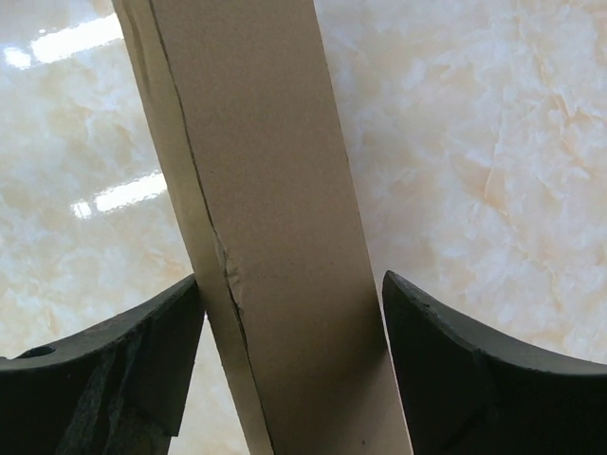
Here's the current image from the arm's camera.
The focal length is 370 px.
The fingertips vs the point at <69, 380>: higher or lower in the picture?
Higher.
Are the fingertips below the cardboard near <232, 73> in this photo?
Yes.
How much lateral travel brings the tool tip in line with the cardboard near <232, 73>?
0.017 m to the left.
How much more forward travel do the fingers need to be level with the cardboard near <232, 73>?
0.024 m.
